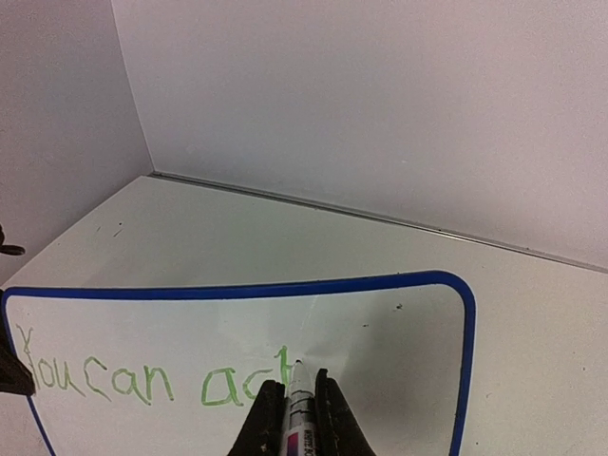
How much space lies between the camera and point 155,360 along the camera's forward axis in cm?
15.2

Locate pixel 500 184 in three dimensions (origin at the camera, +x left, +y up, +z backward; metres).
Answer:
(-0.293, 0.063, -0.408)

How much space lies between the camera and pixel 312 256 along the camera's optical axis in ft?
1.500

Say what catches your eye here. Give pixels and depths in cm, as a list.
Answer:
- white marker (302, 412): 7.4 cm

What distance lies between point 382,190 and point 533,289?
27.9cm

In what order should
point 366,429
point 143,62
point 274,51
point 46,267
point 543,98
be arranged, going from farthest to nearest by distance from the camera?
point 143,62, point 46,267, point 274,51, point 543,98, point 366,429

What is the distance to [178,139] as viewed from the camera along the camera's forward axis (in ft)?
2.208

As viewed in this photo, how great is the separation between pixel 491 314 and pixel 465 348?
0.836ft

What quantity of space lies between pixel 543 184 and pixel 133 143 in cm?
82.6

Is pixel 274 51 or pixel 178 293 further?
pixel 274 51

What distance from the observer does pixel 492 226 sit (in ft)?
1.475

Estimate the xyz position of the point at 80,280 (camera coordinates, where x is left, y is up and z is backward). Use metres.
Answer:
(0.359, -0.087, -0.456)

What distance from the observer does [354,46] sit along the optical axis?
0.399m

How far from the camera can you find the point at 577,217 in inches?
14.28

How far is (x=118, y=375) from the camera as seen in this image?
156mm

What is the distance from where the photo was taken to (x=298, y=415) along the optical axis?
0.240 feet

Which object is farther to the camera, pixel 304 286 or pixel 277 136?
pixel 277 136

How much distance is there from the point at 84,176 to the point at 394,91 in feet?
2.076
